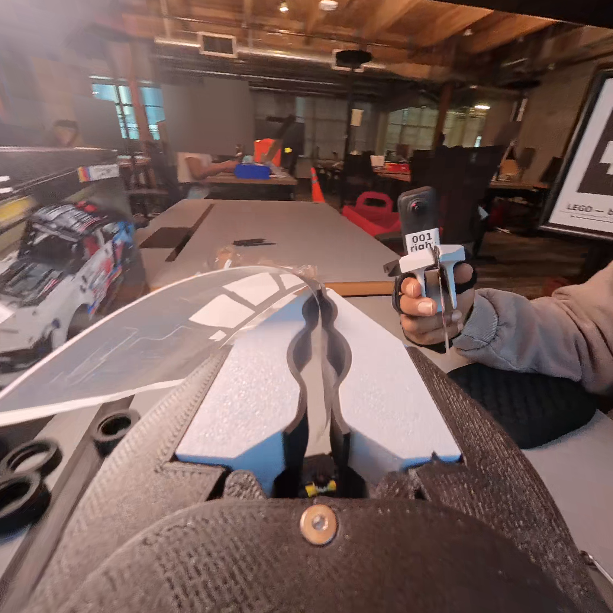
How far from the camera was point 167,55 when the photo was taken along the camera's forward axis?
16.741 feet

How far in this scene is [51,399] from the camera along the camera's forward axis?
108 mm

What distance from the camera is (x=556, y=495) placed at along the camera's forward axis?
0.263m

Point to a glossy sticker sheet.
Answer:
(138, 345)

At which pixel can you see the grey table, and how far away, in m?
(296, 229), 1.071 m

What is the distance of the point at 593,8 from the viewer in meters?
3.424

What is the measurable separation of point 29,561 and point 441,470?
322mm

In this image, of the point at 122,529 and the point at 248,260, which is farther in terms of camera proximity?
the point at 248,260

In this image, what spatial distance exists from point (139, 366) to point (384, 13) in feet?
22.740

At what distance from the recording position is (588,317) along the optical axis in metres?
0.387

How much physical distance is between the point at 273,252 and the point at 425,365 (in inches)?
29.84

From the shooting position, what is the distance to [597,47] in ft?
13.848

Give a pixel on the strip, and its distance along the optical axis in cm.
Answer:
[444, 322], 30.9 cm

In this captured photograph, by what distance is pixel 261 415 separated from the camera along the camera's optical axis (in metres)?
0.073

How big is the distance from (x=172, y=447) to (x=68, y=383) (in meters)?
0.072

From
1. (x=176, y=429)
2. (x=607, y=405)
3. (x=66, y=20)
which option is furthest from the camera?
(x=607, y=405)

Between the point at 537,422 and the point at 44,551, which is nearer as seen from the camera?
the point at 44,551

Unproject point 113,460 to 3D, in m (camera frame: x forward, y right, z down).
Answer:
(0.064, -0.041, 0.033)

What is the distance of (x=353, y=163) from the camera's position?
4587 millimetres

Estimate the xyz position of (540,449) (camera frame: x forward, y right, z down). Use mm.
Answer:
(309, 258, 159)
